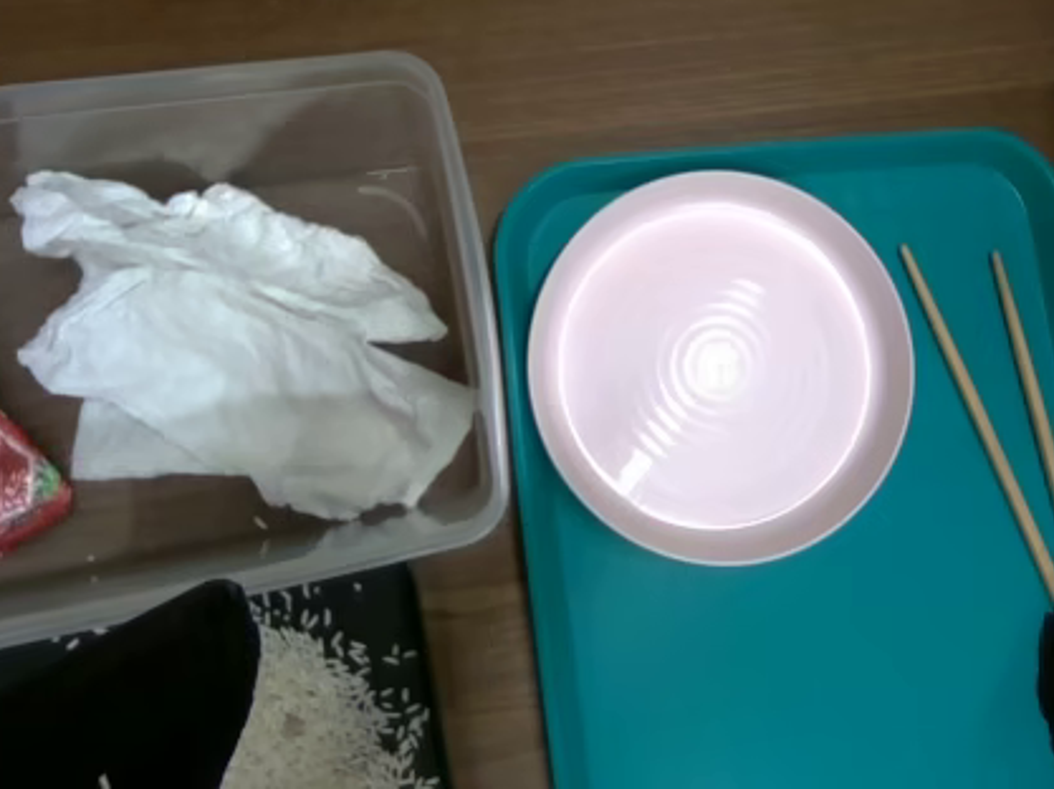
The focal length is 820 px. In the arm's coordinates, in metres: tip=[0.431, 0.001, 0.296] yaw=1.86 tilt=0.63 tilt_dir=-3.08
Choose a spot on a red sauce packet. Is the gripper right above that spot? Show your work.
Red sauce packet: at (6, 489)
Where the gripper would land: (543, 502)
Offset right in the picture ≈ -0.219 m
Offset up in the picture ≈ 0.004 m
Picture right, in the arm's axes = (cos(yaw), sin(yaw)) = (cos(1.86), sin(1.86)) = (-0.285, 0.958)
Picture up, in the arm's axes = (-sin(yaw), cos(yaw)) = (-0.958, -0.285)
Move = offset right × picture right + offset up × picture up = -0.219 × (-0.285, 0.958) + 0.004 × (-0.958, -0.285) = (0.059, -0.211) m
Target = tip + move = (0.431, 0.001) + (0.059, -0.211) = (0.490, -0.210) m
Distance to move = √(0.059² + (-0.211)²) = 0.219 m
Lined up (within 0.02 m)? 0.219 ≥ 0.02, so no
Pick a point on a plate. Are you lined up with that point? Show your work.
Plate: at (719, 357)
Where the gripper would land: (543, 502)
Offset right in the picture ≈ 0.083 m
Offset up in the picture ≈ 0.070 m
Picture right, in the arm's axes = (cos(yaw), sin(yaw)) = (cos(1.86), sin(1.86)) = (-0.285, 0.958)
Picture up, in the arm's axes = (-sin(yaw), cos(yaw)) = (-0.958, -0.285)
Move = offset right × picture right + offset up × picture up = 0.083 × (-0.285, 0.958) + 0.070 × (-0.958, -0.285) = (-0.091, 0.060) m
Target = tip + move = (0.431, 0.001) + (-0.091, 0.060) = (0.340, 0.061) m
Distance to move = √((-0.091)² + 0.060²) = 0.109 m
Lined up (within 0.02 m)? 0.109 ≥ 0.02, so no
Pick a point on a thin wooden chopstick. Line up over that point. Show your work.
Thin wooden chopstick: at (1007, 292)
Where the gripper would land: (543, 502)
Offset right in the picture ≈ 0.244 m
Offset up in the picture ≈ 0.112 m
Picture right, in the arm's axes = (cos(yaw), sin(yaw)) = (cos(1.86), sin(1.86)) = (-0.285, 0.958)
Picture up, in the arm's axes = (-sin(yaw), cos(yaw)) = (-0.958, -0.285)
Move = offset right × picture right + offset up × picture up = 0.244 × (-0.285, 0.958) + 0.112 × (-0.958, -0.285) = (-0.177, 0.202) m
Target = tip + move = (0.431, 0.001) + (-0.177, 0.202) = (0.254, 0.203) m
Distance to move = √((-0.177)² + 0.202²) = 0.269 m
Lined up to begin with (within 0.02 m)? 0.269 ≥ 0.02, so no
